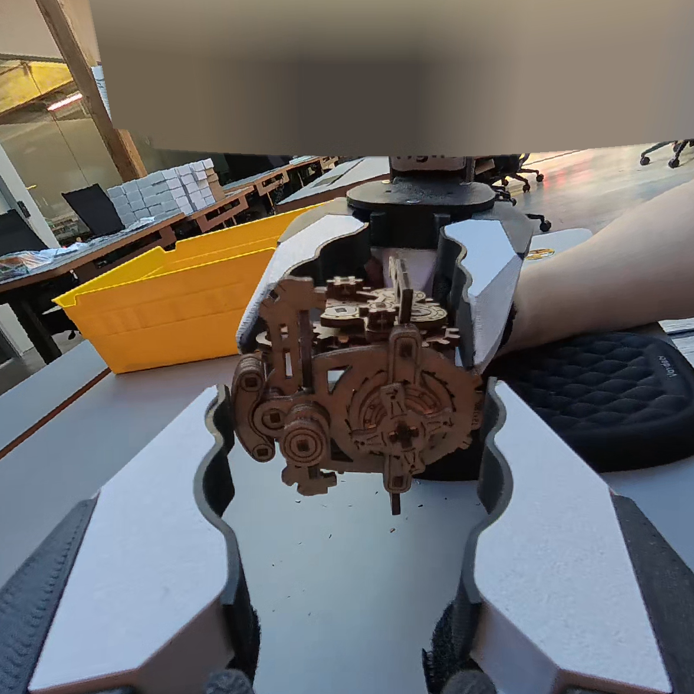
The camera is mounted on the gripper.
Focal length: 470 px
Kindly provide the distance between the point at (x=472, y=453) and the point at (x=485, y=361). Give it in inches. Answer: 4.7
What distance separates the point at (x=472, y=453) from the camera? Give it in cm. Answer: 24.5
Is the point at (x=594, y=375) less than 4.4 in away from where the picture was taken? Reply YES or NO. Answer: NO.
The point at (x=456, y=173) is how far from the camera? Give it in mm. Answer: 267
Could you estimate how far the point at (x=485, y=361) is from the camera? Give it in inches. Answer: 5.5
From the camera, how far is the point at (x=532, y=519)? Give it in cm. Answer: 7.9
